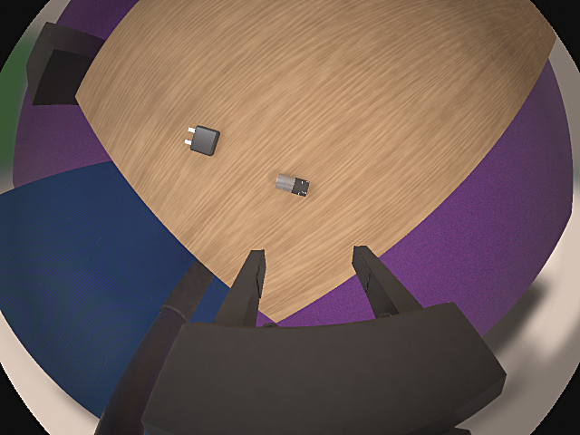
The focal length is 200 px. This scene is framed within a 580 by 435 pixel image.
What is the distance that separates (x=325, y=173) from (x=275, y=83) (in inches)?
6.76

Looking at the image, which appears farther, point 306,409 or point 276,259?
point 276,259

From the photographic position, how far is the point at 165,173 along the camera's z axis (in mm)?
328

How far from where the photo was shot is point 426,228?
51.87 inches

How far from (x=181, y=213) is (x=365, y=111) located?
15.00 inches

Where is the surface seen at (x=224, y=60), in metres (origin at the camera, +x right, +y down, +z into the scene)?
(-0.112, -0.268, 0.257)

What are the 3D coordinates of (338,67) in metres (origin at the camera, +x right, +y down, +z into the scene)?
(0.079, -0.245, 0.260)

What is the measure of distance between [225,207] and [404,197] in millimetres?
329

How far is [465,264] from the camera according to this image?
1.433 metres

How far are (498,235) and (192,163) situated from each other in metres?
2.621

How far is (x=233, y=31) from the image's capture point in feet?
0.774

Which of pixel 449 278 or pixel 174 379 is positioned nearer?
pixel 174 379

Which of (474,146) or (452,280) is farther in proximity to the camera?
(452,280)

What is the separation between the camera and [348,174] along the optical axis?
0.322 meters

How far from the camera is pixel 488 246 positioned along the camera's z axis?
1.363 metres

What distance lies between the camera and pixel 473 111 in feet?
0.843

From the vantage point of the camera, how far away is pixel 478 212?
1249mm

